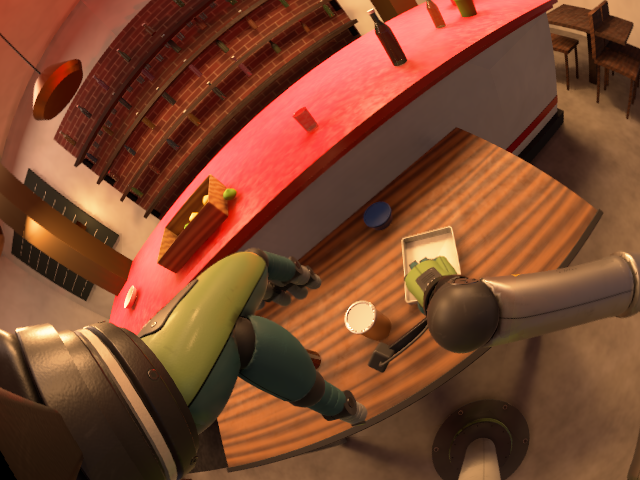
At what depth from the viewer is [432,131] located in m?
1.029

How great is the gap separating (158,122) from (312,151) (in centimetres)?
256.9

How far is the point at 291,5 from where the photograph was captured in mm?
1997

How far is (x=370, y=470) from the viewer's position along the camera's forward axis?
1.046m

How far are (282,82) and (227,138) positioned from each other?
0.962 metres

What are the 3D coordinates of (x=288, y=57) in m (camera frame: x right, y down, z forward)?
(-0.372, -2.157, 2.421)

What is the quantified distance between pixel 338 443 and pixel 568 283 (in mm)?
1567

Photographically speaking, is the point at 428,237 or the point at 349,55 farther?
the point at 349,55

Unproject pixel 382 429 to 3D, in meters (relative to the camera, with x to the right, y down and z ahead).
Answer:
(0.373, 1.132, 1.177)

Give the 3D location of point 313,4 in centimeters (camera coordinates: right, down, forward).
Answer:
(-7.7, -277.9, 205.2)

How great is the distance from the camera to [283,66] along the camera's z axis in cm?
234.1

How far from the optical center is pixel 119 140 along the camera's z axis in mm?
2216

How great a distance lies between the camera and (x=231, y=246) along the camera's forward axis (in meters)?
0.920

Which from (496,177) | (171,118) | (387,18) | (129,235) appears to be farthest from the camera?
(129,235)

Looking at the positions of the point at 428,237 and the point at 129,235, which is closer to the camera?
the point at 428,237

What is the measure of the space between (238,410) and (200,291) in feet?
3.368

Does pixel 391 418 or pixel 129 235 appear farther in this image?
pixel 129 235

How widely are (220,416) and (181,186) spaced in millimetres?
2899

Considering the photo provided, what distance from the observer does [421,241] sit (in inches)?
30.28

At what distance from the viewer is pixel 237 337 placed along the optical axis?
0.284 ft

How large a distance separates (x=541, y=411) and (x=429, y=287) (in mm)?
1385

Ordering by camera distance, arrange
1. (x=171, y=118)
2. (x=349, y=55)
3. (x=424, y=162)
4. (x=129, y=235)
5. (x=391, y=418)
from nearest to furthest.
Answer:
(x=424, y=162)
(x=391, y=418)
(x=349, y=55)
(x=171, y=118)
(x=129, y=235)

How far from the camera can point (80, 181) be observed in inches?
92.39
